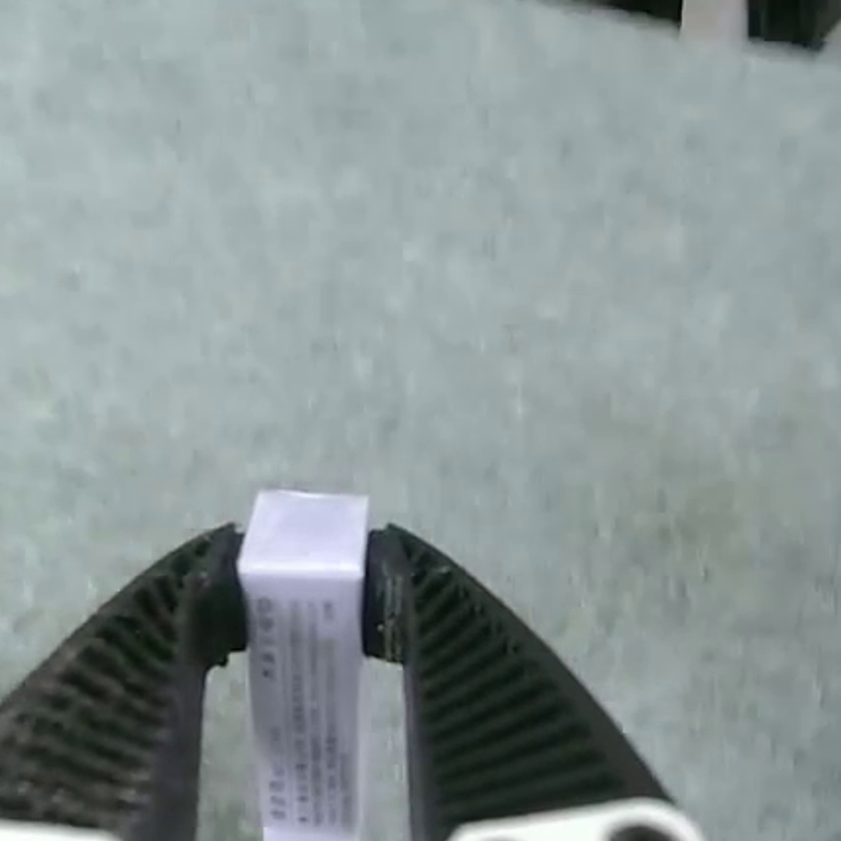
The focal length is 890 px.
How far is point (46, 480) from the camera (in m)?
0.285
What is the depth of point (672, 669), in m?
0.283
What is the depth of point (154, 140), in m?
0.321
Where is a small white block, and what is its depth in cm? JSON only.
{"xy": [309, 704], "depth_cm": 13.7}
